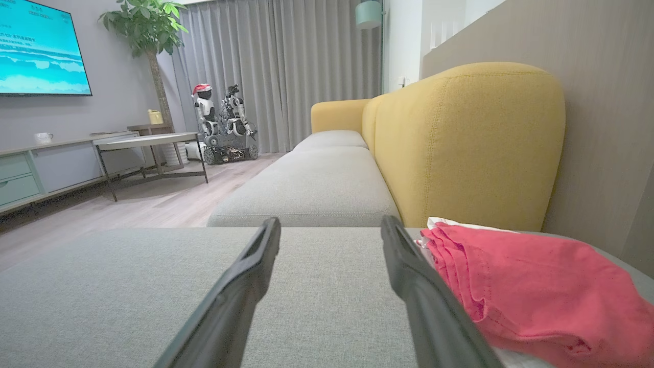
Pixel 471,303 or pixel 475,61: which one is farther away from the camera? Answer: Pixel 475,61.
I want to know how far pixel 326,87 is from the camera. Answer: 3.599 m.
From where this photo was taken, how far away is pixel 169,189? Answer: 2.256 m.
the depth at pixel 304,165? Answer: 1.099 m.
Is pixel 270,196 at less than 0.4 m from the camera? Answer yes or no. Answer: No.
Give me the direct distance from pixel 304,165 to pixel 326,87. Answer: 2.922 m.
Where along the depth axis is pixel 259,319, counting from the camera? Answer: 0.274 m.
